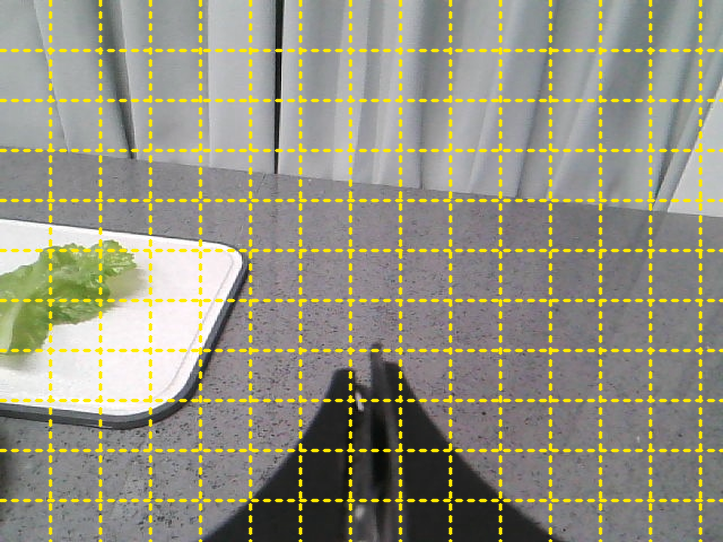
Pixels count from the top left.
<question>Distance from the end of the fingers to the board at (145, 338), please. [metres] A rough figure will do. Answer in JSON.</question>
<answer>{"estimate_m": 0.37}</answer>
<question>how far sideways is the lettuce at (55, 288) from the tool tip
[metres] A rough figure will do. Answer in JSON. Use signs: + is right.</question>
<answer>{"right_m": -0.26}</answer>
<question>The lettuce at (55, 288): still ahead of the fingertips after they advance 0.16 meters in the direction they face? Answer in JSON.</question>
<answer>{"estimate": true}</answer>
